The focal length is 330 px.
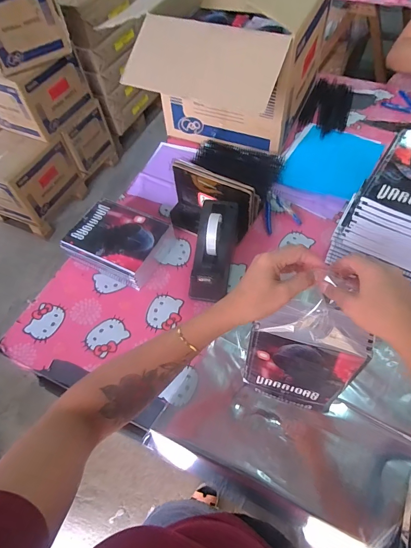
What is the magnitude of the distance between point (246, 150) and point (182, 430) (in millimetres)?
767

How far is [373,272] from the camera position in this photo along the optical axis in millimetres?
382

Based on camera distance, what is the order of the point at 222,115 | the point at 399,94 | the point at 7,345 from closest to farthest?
the point at 7,345 → the point at 222,115 → the point at 399,94

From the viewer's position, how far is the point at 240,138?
3.167 ft

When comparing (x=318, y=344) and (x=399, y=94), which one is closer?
(x=318, y=344)

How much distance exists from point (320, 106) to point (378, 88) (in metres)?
0.24

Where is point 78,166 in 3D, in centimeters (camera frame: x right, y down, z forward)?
(-80.5, -66.9, 220.6)

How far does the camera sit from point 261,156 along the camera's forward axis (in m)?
0.97

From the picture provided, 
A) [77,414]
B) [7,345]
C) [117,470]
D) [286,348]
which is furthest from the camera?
[117,470]

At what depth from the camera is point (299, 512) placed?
532mm

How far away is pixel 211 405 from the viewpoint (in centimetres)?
72.1

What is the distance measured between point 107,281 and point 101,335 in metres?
0.14

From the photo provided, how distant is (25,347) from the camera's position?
0.69 m

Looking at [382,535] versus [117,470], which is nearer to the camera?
[382,535]

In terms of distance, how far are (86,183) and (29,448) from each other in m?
2.24

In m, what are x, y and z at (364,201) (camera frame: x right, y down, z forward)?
(0.259, -0.115, 0.544)

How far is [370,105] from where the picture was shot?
1098mm

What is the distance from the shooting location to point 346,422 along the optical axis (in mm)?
584

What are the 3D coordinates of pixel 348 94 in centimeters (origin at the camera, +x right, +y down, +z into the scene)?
(46.4, -57.5, 111.7)

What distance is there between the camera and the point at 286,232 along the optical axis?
813 millimetres

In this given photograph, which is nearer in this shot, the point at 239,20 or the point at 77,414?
the point at 77,414

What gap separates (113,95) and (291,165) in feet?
6.45

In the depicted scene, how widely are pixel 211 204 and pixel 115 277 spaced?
27.3cm
